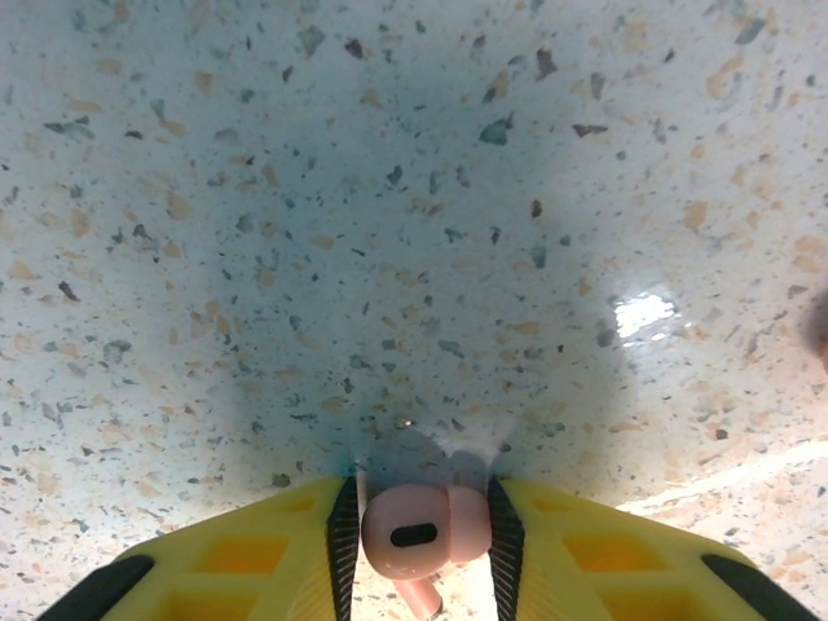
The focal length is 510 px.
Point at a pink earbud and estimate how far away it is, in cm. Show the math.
Pixel: (418, 527)
Endpoints: (383, 575), (478, 492)
Size in the image = sqrt((478 - 383)**2 + (575 - 492)**2) = 126 px
Actual size ~ 2.1 cm
Depth = focal length * actual size / size in the image = 510 * 2.1 / 126 = 8.5 cm
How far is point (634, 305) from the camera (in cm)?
7.5
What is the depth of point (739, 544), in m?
0.091
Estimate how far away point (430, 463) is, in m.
0.089
